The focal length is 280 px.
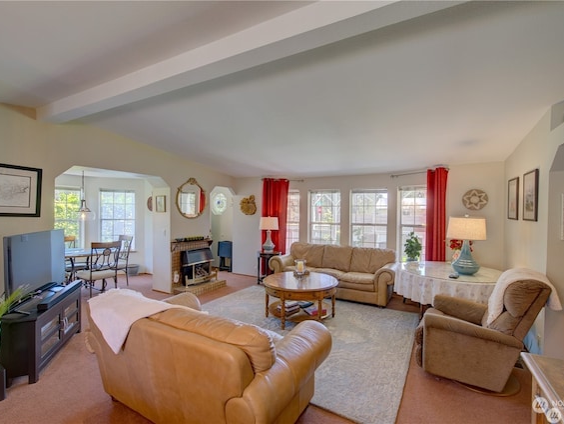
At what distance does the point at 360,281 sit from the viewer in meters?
4.23

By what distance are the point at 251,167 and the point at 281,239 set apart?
1.62 meters

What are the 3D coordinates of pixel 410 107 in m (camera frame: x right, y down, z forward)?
(1.21, -0.98, 2.57)

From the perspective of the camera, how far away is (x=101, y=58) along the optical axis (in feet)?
6.88

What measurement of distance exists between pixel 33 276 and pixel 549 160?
15.8ft

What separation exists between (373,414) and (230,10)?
2717 millimetres

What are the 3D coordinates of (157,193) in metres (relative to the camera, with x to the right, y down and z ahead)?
(-2.23, -0.33, 5.08)

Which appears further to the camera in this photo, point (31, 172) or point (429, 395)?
point (31, 172)

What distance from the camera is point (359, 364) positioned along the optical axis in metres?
2.57

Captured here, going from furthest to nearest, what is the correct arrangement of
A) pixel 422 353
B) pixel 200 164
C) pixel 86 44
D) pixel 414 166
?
pixel 200 164, pixel 414 166, pixel 422 353, pixel 86 44

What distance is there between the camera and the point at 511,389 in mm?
2173

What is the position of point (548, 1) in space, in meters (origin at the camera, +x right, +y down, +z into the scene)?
(1.38, -1.09, 1.39)

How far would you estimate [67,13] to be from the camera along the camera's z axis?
1.60 meters

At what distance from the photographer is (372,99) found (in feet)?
8.21

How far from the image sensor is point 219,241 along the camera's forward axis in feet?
23.4

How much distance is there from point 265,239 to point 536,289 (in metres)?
4.59

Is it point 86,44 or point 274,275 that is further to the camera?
point 274,275

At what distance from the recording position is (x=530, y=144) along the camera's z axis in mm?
2875

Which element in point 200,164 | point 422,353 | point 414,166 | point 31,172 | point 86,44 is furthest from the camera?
point 200,164

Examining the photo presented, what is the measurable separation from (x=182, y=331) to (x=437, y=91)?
8.42ft

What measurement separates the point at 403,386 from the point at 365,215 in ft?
10.8

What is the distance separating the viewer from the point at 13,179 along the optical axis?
9.94 feet

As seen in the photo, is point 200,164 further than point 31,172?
Yes
